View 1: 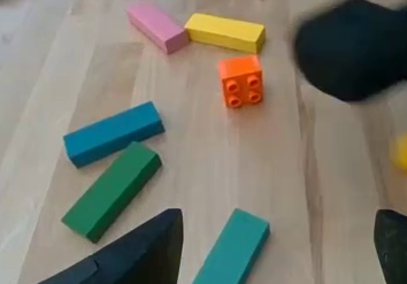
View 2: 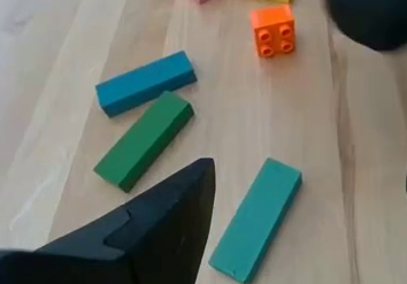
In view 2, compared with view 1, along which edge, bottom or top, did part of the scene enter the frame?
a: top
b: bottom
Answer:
b
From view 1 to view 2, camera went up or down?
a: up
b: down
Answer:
b
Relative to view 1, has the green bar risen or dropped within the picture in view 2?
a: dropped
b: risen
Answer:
b
